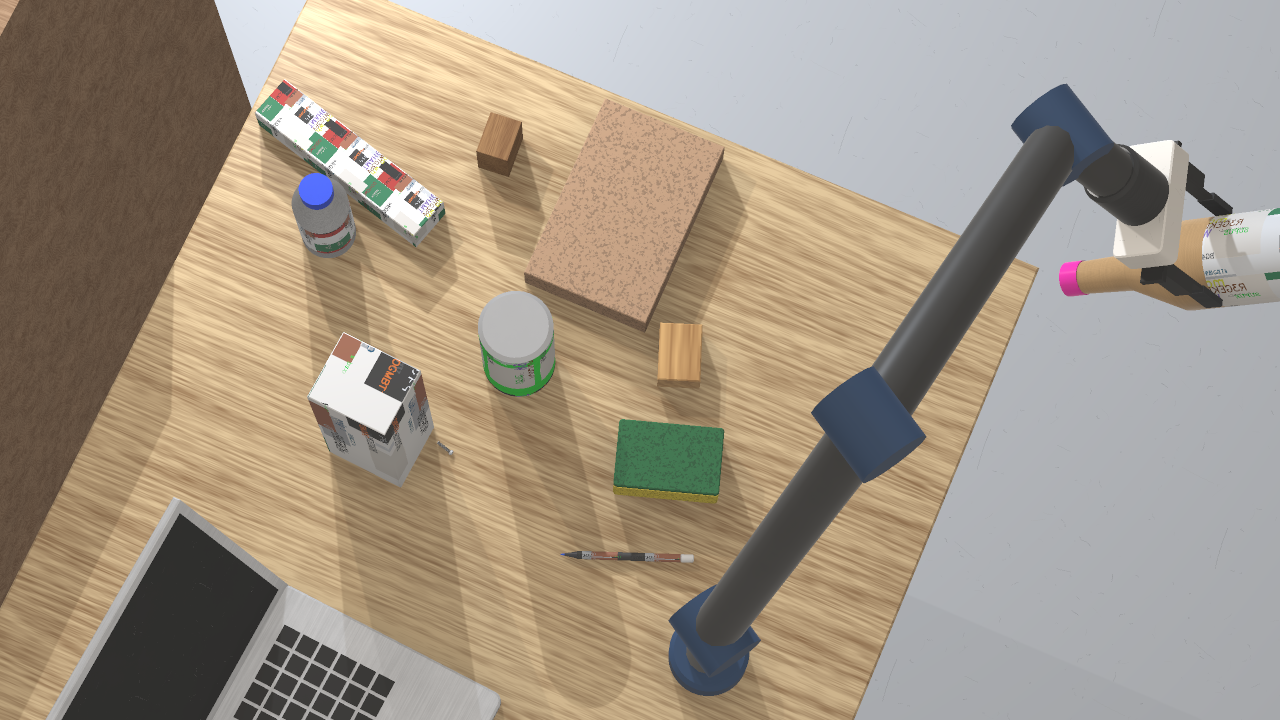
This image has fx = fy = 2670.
### Can you tell how far the surface at (143, 712) is from the camera in feet? Answer in a sentence.
It's about 7.4 feet away.

### distance from camera to the block at (679, 355) in feet? Tell me briefly.
Around 7.9 feet.

### depth from camera for the can at (517, 343)
Answer in feet. Answer in a sentence.
It's 7.6 feet away.

### How far does the camera sit from the bottle at (323, 216) in feet? Tell me briefly.
Looks like 7.8 feet.

### camera distance: the surface at (362, 464) less than the surface at (917, 29)?
yes

### Find the distance between the surface at (917, 29) and the bottle at (323, 216). Answer in feet. Tell me briefly.
4.1 feet

